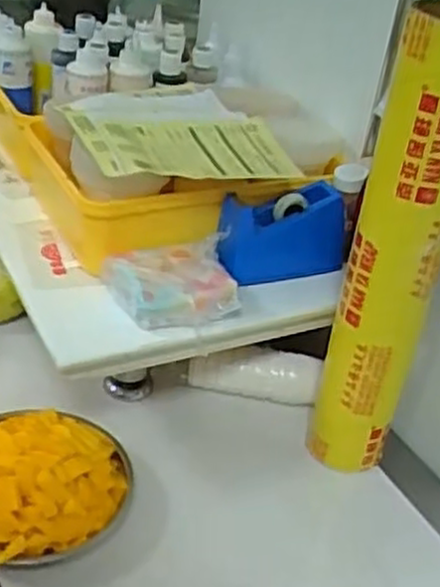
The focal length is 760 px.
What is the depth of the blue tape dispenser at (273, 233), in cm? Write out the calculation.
Endpoints: (217, 229), (345, 229)
True size ≈ 13.8 cm
Size in pixels = 345 - 217 = 128 px
Distance = focal length × true size / size in pixels = 760 × 13.8 / 128 = 81.9 cm
